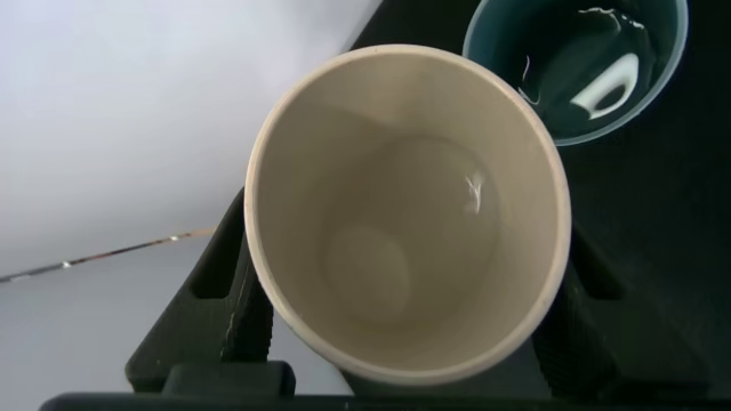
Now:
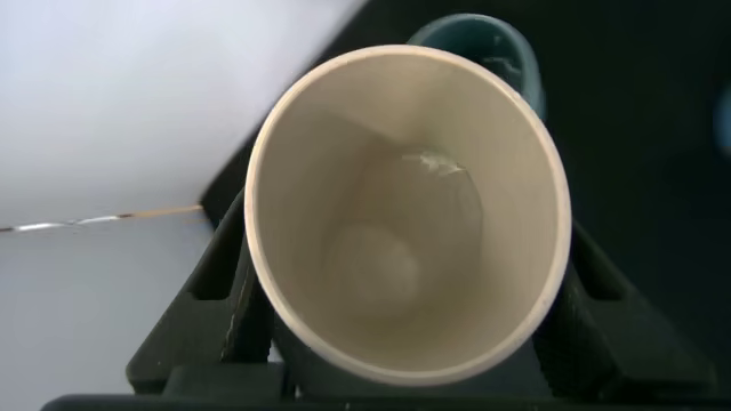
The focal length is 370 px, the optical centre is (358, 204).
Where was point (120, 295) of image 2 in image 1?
hidden
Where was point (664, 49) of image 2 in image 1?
out of view
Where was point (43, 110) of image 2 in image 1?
[69, 138]
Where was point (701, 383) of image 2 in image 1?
on the gripper
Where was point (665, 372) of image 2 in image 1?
on the gripper
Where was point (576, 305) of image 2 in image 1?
on the gripper
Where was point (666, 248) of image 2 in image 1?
out of view
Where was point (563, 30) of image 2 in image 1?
out of view
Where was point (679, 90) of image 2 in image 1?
out of view
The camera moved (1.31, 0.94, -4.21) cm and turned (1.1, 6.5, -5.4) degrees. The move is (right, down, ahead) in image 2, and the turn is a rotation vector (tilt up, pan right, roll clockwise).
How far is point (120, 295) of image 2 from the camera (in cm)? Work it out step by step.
In image 1: hidden, so can't triangulate
Depth by eye ≈ 34.5 cm
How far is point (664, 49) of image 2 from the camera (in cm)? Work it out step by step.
In image 1: out of view, so can't triangulate
Depth by eye ≈ 22.3 cm
